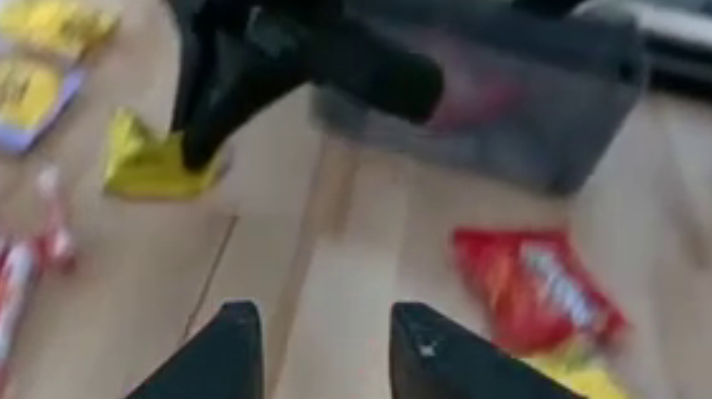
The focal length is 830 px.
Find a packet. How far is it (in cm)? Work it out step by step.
Location: (158, 169)
Opposite edges: (108, 148), (206, 190)
Size in the image = √((206 − 108)² + (190 − 148)²) = 107 px
Real size ≈ 5.7 cm
Distance = focal length × real size / size in the image = 830 × 5.7 / 107 = 44.2 cm
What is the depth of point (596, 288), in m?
0.427
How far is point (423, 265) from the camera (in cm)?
43.4
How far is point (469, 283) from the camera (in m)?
0.428
